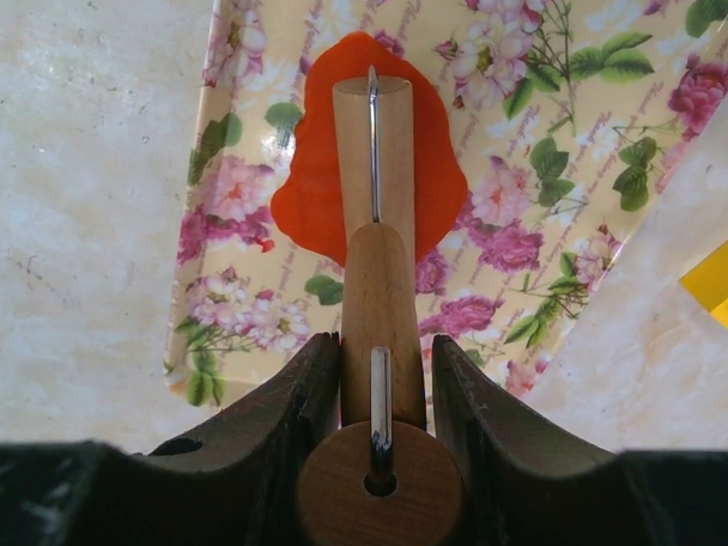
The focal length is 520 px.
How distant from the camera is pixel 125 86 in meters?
0.216

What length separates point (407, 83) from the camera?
0.190 metres

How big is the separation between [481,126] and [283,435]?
18.7cm

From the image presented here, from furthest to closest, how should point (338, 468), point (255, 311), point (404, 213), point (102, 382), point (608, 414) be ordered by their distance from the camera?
point (608, 414) > point (102, 382) > point (255, 311) > point (404, 213) > point (338, 468)

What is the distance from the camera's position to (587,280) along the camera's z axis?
0.931 feet

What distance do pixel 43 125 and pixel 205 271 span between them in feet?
0.301

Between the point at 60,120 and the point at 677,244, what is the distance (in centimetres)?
31.4

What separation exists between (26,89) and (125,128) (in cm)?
3.7

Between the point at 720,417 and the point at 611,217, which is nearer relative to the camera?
the point at 611,217

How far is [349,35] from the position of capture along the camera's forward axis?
0.206 m

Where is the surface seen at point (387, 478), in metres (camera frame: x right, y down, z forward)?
(0.004, 0.034, 0.086)

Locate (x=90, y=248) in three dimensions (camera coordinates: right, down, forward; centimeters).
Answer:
(-13.1, -1.2, 25.8)

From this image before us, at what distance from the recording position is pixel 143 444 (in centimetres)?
34.1

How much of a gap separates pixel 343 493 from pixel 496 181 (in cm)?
19.4

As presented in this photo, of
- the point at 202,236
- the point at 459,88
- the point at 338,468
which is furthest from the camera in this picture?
the point at 202,236

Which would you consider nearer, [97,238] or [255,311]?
[97,238]

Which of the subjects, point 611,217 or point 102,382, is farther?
point 102,382

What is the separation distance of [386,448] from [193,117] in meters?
0.183

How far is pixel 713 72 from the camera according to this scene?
8.82 inches

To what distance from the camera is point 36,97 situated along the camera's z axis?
8.53 inches

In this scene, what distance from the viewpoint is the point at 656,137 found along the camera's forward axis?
0.239 m

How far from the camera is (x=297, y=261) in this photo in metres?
0.265

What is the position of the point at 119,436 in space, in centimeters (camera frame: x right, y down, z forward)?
(-15.3, 10.3, 33.5)
